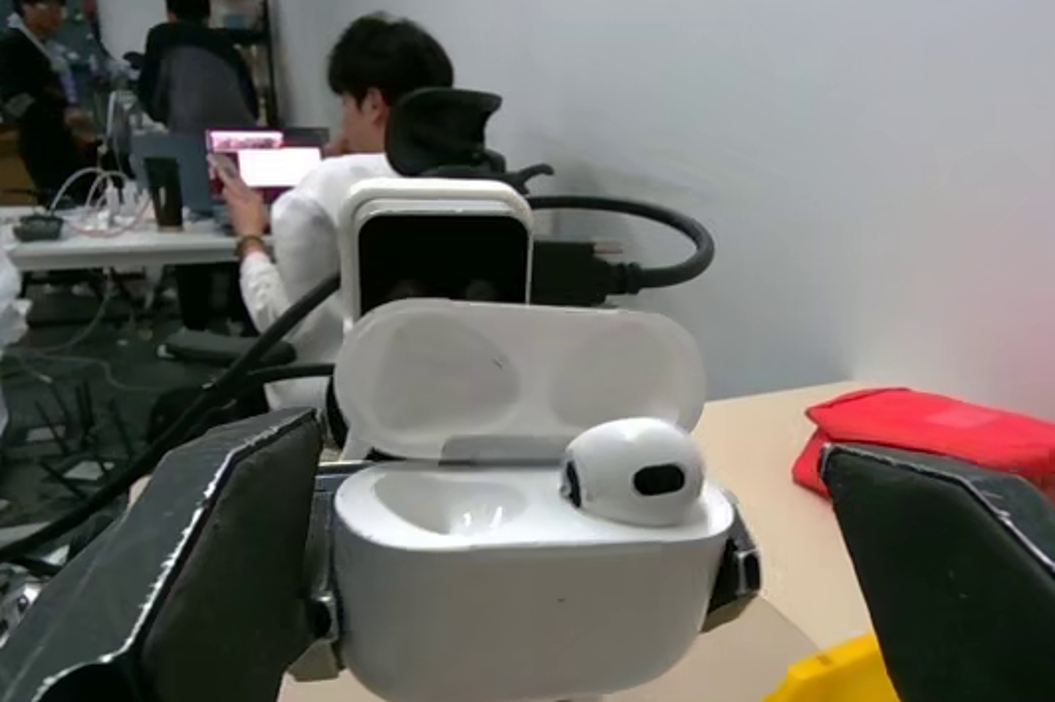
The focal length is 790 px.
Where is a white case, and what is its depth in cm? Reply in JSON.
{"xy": [486, 595], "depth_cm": 9.6}
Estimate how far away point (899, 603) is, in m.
0.084
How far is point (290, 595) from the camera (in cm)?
8.6
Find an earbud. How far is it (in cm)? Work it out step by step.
Position in the image: (633, 468)
Opposite edges: (562, 472), (703, 472)
Size in pixels = 703 - 562 = 141 px
Real size ≈ 1.8 cm
Depth = focal length × real size / size in pixels = 790 × 1.8 / 141 = 10.1 cm
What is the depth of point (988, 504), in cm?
7.1
